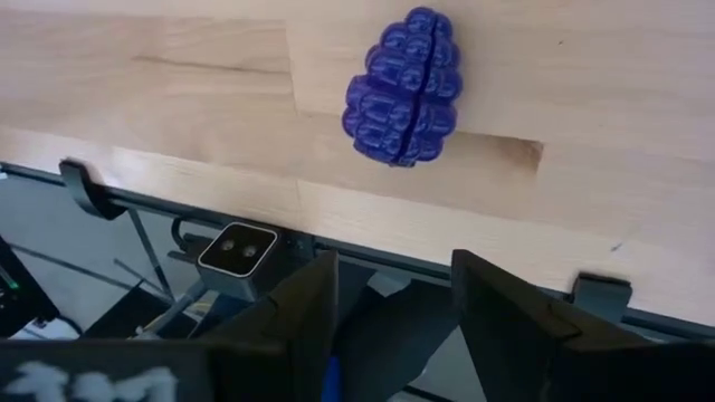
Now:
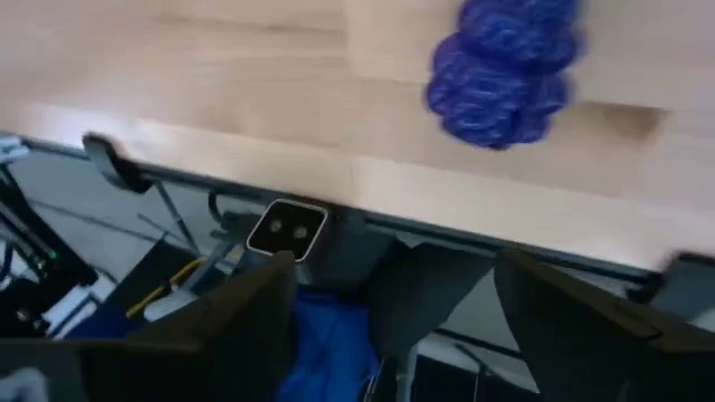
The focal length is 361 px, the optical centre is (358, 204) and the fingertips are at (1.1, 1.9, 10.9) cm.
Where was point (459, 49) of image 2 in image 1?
[364, 84]
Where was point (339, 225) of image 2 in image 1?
[290, 249]
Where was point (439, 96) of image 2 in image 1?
[352, 122]
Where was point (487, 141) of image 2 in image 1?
[387, 157]
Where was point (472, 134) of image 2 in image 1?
[375, 152]
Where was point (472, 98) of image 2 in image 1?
[371, 121]
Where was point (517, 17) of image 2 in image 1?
[400, 59]
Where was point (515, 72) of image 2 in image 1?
[403, 100]
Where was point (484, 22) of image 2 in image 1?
[377, 63]
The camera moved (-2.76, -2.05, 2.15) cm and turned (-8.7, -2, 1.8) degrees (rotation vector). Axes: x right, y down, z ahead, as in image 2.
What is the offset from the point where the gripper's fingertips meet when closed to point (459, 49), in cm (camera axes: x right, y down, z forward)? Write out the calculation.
Match in image 1: (364, 84)
Lens distortion: small
Corrected for the turn = (364, 84) rotated by (8.7, 2, -1.8) degrees = (373, 19)
Parallax in x = 373 − 459 = -86 px
Pixels from centre = 373 − 358 = 15 px
Depth = (focal length × move right − pixels from centre × move ahead) / parallax = (361 × (-2.76) − 15 × 2.15) / (-86) = (-996.36 − 32.25) / (-86) = -1028.61 / (-86) = 12.0 cm
Right of the camera = (x − centre x) × depth / focal length = (459 − 358) × 12.0 / 361 = 3.4 cm
Down from the camera = (y − centre y) × depth / focal length = (49 − 204) × 12.0 / 361 = -5.2 cm
Offset = (right, down, depth) − fingertips = (3.4, -5.2, 12.0) − (1.1, 1.9, 10.9) = (2.3, -7.1, 1.1) cm
Between the fingers? no
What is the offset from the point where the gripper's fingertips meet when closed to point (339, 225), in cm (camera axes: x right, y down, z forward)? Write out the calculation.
Match in image 1: (290, 249)
Lens distortion: small
Corrected for the turn = (290, 249) rotated by (8.7, 2, -1.8) degrees = (304, 196)
Parallax in x = 304 − 339 = -35 px
Pixels from centre = 304 − 358 = -54 px
Depth = (focal length × move right − pixels from centre × move ahead) / parallax = (361 × (-2.76) − (-54) × 2.15) / (-35) = (-996.36 − (-116.1)) / (-35) = -880.26 / (-35) = 25.2 cm
Right of the camera = (x − centre x) × depth / focal length = (339 − 358) × 25.2 / 361 = -1.3 cm
Down from the camera = (y − centre y) × depth / focal length = (225 − 204) × 25.2 / 361 = 1.5 cm
Offset = (right, down, depth) − fingertips = (-1.3, 1.5, 25.2) − (1.1, 1.9, 10.9) = (-2.4, -0.4, 14.3) cm
Between the fingers? no
